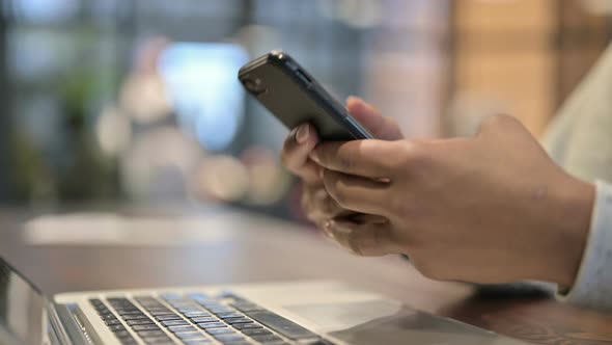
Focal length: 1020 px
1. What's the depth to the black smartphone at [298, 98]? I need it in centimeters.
59 centimetres.
